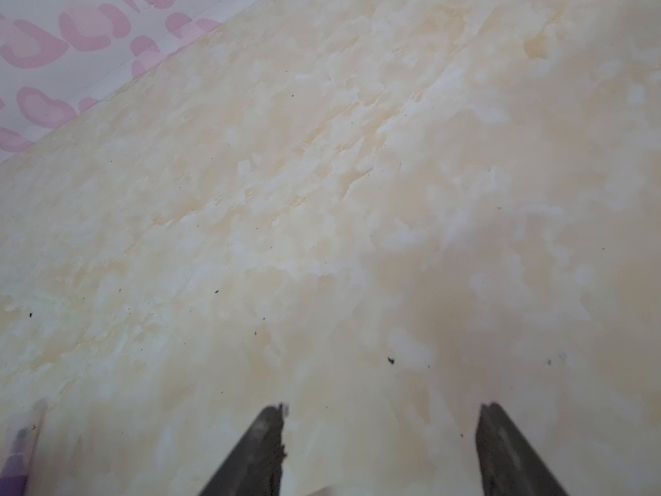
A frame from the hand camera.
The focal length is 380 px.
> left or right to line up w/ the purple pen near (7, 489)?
Left.
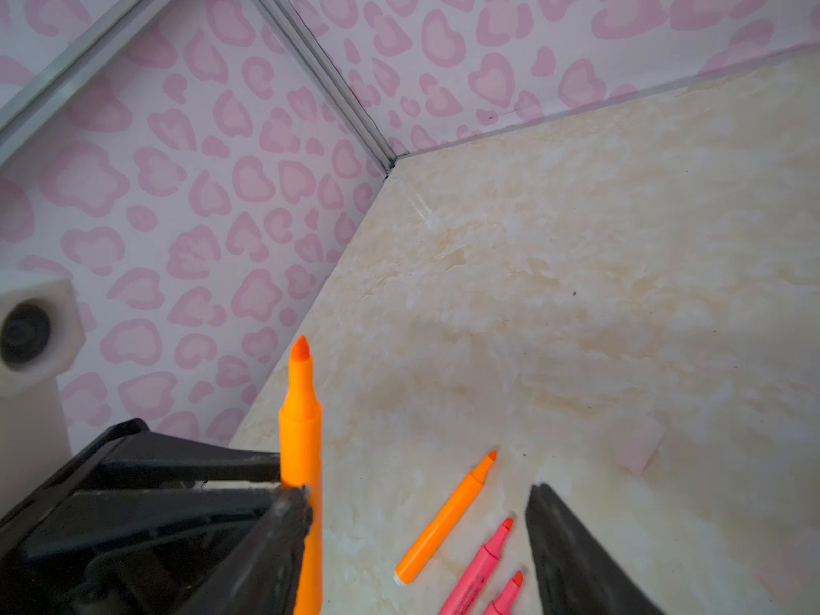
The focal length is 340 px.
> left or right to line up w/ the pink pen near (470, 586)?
Right.
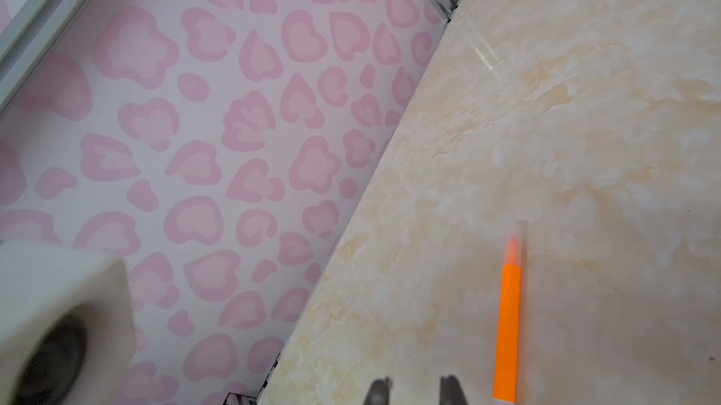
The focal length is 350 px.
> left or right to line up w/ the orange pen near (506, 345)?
Right.
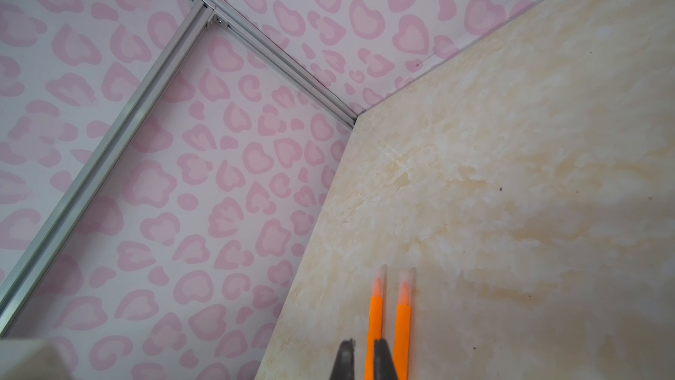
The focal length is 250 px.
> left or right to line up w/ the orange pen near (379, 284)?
Right.
